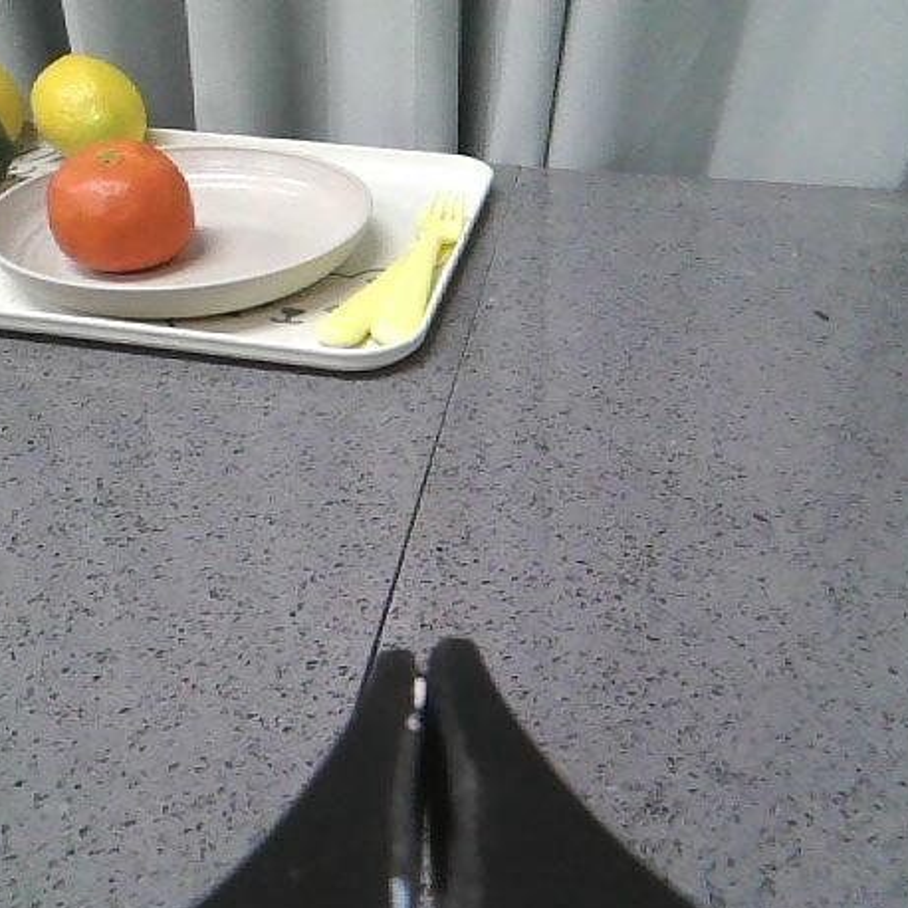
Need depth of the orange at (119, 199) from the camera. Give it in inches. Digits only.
18.5
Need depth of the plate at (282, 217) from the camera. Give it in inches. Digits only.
22.4
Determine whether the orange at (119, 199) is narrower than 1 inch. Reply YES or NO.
NO
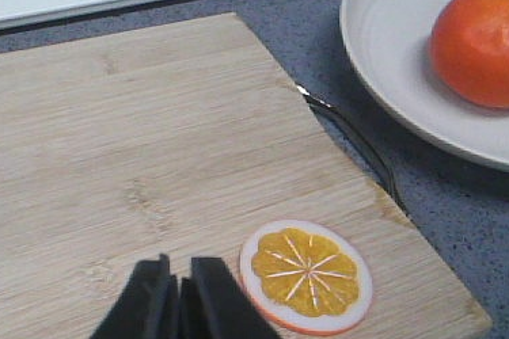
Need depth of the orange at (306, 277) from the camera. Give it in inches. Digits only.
11.4
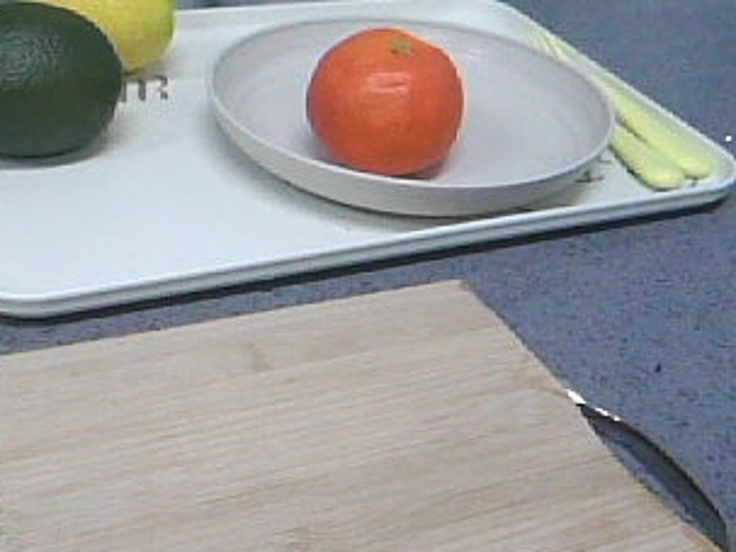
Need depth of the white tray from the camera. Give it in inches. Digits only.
20.2
